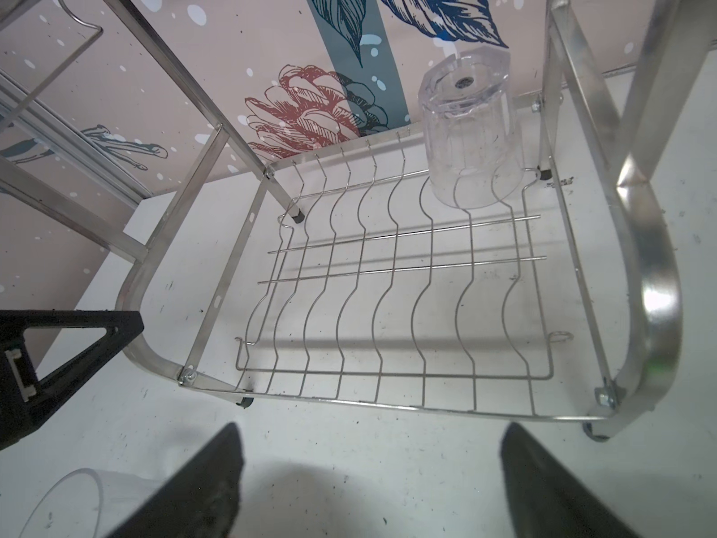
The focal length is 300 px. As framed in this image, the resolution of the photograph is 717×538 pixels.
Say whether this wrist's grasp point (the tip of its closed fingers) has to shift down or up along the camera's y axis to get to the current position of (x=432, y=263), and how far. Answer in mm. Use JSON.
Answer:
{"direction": "up", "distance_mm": 54}

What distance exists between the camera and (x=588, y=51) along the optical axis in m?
0.163

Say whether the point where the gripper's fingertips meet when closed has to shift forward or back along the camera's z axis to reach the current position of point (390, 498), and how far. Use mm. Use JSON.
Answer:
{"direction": "forward", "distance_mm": 137}

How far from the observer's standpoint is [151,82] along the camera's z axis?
50.1cm

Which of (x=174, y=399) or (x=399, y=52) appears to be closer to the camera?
(x=174, y=399)

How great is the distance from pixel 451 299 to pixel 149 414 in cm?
37.2

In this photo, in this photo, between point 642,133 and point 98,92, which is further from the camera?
point 98,92

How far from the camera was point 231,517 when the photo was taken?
0.091 meters

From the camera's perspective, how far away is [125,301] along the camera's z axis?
23.0 centimetres

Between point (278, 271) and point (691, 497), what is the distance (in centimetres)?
39.7

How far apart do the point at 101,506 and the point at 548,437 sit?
32.3 centimetres

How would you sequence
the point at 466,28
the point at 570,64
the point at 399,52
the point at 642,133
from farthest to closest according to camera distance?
the point at 399,52 > the point at 466,28 > the point at 570,64 > the point at 642,133

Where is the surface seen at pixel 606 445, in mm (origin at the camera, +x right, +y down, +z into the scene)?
(166, 111, 195)

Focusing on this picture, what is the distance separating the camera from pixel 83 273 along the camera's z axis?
0.631 metres

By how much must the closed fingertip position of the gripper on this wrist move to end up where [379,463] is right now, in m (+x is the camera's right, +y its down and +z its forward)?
(0.014, 0.098, 0.151)

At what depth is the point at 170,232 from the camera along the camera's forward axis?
0.263m

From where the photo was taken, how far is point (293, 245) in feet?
1.352

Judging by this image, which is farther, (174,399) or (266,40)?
(266,40)

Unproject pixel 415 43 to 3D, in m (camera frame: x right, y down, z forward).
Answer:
(0.076, -0.277, 0.389)

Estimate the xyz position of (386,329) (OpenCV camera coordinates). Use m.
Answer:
(0.028, 0.056, 0.298)

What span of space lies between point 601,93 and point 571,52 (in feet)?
0.141

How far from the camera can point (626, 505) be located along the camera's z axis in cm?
17.9

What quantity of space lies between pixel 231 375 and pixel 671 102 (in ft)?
1.278

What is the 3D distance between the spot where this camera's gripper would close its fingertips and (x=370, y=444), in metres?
0.183

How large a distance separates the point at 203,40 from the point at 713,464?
654mm

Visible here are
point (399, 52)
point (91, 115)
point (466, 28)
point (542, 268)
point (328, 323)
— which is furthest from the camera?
point (91, 115)

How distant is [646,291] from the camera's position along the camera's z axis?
105mm
